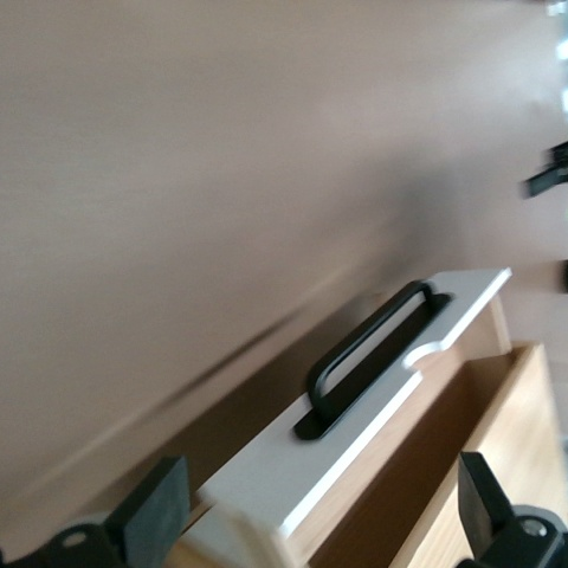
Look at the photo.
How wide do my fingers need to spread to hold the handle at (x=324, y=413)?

Approximately 3.8 centimeters

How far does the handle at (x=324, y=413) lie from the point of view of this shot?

Approximately 29.8 centimeters

